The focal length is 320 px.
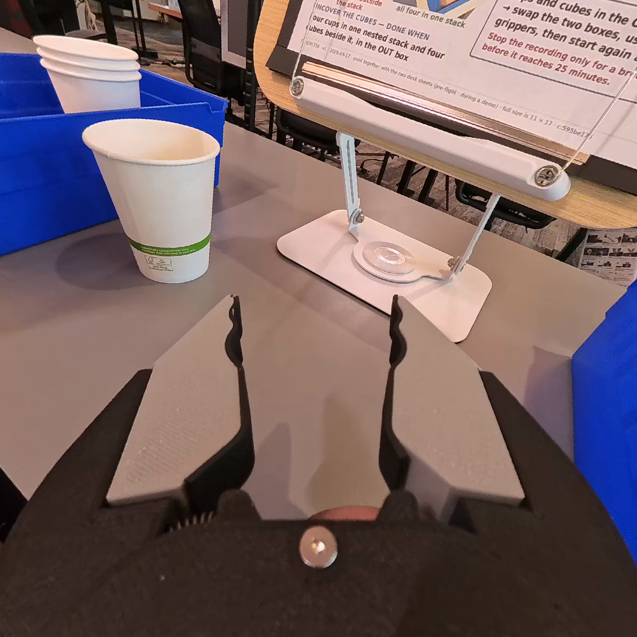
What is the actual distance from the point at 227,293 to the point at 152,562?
0.853ft

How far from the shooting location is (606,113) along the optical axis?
17.7cm

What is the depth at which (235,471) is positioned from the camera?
7.1 centimetres

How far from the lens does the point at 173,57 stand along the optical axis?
508.4 centimetres

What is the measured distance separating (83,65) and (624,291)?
68.5 cm

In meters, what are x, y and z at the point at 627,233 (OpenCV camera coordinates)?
(1.642, -0.449, 1.723)

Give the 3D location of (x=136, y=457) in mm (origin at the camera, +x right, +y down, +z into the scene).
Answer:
(-38, 29, 66)

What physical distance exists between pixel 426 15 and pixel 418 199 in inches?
95.99

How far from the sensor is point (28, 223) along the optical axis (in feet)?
0.913

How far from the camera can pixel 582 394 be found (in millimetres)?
260

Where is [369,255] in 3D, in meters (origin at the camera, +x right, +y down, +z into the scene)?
(0.058, -0.071, 0.368)

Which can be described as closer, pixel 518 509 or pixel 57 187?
pixel 518 509

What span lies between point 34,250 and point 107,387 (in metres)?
0.179

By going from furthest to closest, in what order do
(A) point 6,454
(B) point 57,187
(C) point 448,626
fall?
(B) point 57,187, (A) point 6,454, (C) point 448,626

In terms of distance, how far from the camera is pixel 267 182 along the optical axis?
495mm

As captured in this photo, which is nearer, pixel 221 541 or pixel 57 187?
pixel 221 541

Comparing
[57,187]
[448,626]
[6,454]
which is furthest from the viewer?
[57,187]

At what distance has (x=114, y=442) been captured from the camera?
0.069 meters

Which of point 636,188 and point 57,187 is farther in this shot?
point 57,187

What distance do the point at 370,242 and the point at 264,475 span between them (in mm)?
290

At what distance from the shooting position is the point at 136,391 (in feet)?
0.269

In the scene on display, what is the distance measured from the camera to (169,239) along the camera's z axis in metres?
0.256

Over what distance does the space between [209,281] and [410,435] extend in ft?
0.878
